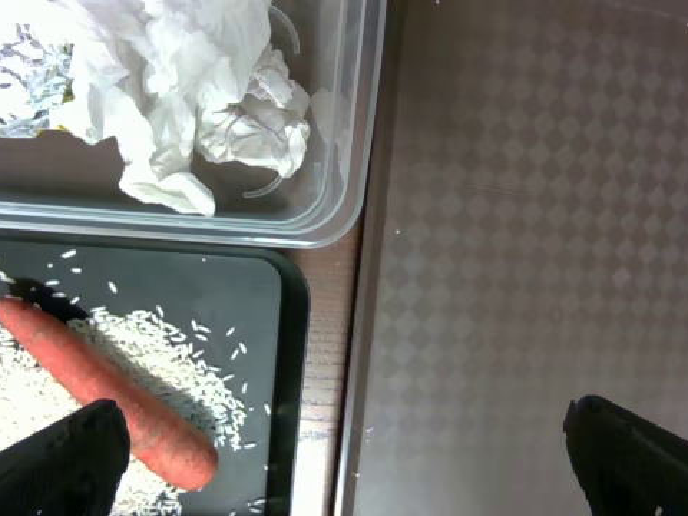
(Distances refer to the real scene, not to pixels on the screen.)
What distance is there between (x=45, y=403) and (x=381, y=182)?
8.25 inches

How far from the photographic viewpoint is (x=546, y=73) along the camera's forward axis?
271mm

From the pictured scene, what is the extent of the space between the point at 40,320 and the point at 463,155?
0.234 metres

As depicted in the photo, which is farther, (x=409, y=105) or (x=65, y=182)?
(x=409, y=105)

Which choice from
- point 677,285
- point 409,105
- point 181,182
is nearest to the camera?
point 181,182

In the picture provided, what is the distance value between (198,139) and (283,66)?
0.160ft

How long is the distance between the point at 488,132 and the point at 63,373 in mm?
254

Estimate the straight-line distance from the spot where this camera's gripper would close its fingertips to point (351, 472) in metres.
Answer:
0.203

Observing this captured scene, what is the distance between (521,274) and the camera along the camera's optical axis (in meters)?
0.283

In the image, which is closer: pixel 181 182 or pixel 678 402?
pixel 181 182

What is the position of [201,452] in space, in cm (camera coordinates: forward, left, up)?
(23.3, 7.2, -9.8)

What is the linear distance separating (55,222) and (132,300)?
0.093 metres

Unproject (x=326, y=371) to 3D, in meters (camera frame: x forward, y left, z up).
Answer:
(0.265, 0.010, -0.065)

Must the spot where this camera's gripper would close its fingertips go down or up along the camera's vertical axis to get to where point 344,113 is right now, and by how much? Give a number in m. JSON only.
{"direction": "up", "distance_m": 0.084}

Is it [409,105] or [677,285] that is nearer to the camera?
[409,105]

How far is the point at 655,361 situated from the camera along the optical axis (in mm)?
312

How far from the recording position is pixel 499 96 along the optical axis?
0.267 m

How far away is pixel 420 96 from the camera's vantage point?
257mm

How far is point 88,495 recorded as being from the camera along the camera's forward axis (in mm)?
85

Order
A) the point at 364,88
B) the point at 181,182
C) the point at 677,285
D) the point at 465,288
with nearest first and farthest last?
the point at 364,88 → the point at 181,182 → the point at 465,288 → the point at 677,285

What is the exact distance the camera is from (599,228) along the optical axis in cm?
29.1

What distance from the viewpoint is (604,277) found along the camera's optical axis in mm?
296

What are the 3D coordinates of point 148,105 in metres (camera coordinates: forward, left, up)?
(0.182, 0.077, 0.060)

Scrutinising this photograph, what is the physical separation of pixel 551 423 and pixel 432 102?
21.6cm

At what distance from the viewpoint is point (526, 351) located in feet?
0.953

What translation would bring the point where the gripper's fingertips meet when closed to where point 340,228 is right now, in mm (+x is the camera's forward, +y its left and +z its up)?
(66, 0, 44)

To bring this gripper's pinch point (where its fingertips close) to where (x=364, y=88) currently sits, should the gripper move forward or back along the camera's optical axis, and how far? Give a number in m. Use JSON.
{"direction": "forward", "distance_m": 0.059}
